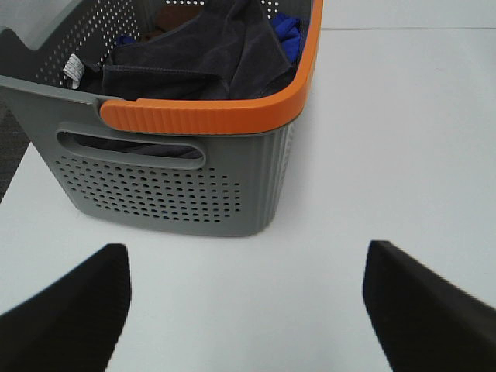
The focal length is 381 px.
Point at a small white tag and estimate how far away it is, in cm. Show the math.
Position in the image: (73, 69)
Opposite edges: (68, 59), (79, 82)
Size in the image = √((79 - 68)² + (82 - 59)²) = 25 px
Actual size ≈ 2.6 cm
Distance = focal length · actual size / size in the image = 381 · 2.6 / 25 = 39.6 cm
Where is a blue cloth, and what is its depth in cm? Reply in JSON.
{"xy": [288, 35], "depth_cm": 51.5}
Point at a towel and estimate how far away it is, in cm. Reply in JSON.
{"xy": [202, 54], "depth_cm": 53.8}
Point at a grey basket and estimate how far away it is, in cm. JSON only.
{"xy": [179, 194], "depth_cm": 34.8}
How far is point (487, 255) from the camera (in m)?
0.40
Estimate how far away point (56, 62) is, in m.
0.40
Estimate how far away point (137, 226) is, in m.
0.41
